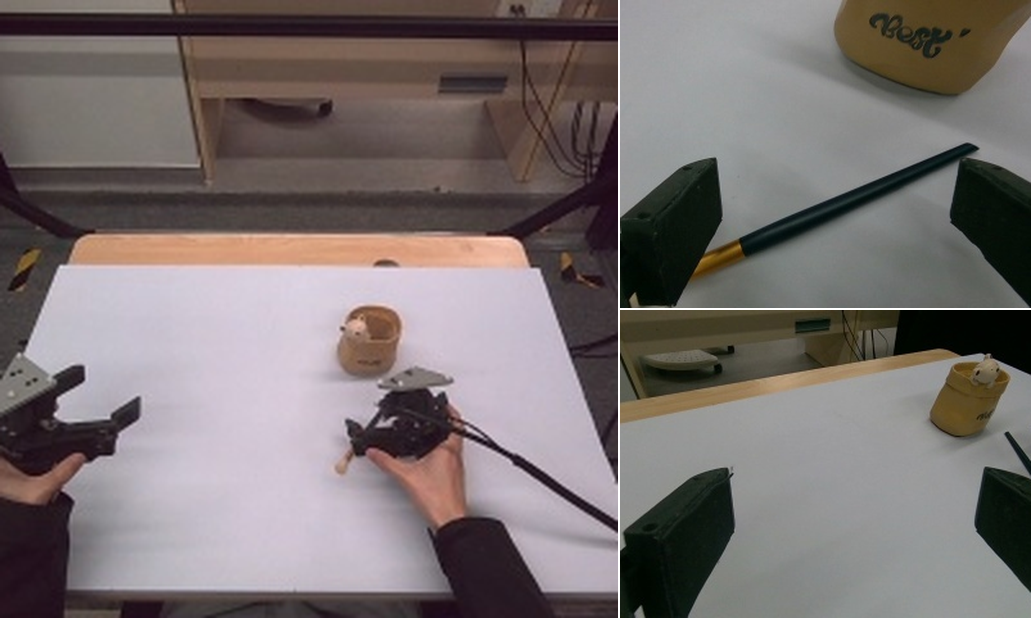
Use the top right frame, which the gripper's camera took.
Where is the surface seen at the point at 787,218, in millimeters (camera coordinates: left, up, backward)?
(15, -25, -109)

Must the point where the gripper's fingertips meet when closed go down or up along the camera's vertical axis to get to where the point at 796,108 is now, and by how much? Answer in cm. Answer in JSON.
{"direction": "up", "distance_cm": 2.9}

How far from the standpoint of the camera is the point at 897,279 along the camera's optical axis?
0.334 ft

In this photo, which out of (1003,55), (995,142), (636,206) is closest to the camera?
(636,206)

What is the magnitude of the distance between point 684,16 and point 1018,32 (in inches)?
7.96

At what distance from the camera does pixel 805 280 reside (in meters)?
0.100

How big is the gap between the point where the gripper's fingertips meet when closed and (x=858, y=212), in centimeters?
2.0

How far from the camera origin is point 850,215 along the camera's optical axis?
11.3 cm

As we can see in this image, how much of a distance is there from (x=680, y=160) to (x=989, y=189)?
0.118 meters

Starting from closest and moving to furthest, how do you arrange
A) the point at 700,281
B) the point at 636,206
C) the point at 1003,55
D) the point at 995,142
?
the point at 636,206, the point at 700,281, the point at 995,142, the point at 1003,55

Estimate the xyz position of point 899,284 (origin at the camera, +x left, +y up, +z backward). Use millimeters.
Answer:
(-26, -47, -101)

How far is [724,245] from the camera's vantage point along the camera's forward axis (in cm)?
10.4

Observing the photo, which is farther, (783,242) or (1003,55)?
(1003,55)

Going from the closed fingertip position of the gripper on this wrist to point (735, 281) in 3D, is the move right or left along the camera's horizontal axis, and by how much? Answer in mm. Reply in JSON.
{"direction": "left", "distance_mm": 36}

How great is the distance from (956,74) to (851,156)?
0.059 metres

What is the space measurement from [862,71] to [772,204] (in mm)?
85

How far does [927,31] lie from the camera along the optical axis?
11.3 cm

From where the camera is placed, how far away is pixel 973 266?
4.12 inches

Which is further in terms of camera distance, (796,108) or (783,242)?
(796,108)

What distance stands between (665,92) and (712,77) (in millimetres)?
25

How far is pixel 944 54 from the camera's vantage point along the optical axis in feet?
0.390

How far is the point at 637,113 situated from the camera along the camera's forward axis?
13.4 cm

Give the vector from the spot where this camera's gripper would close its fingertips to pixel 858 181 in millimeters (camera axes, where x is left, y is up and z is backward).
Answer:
(-11, -5, -7)

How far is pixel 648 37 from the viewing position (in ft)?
0.524

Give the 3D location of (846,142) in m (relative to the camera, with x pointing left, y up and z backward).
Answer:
(-0.010, 0.005, -0.129)

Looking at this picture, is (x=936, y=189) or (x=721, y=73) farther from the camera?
(x=721, y=73)

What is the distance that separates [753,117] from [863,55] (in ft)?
0.204
